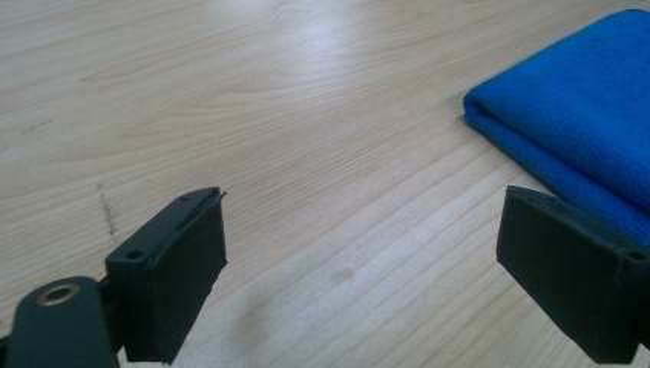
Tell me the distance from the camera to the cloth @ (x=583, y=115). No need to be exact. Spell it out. One hundred fifty-six millimetres.
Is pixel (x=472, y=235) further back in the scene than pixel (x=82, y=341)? Yes.
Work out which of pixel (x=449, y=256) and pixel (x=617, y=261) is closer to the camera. Pixel (x=617, y=261).
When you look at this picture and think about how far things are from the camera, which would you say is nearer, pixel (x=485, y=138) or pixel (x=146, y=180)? Pixel (x=146, y=180).
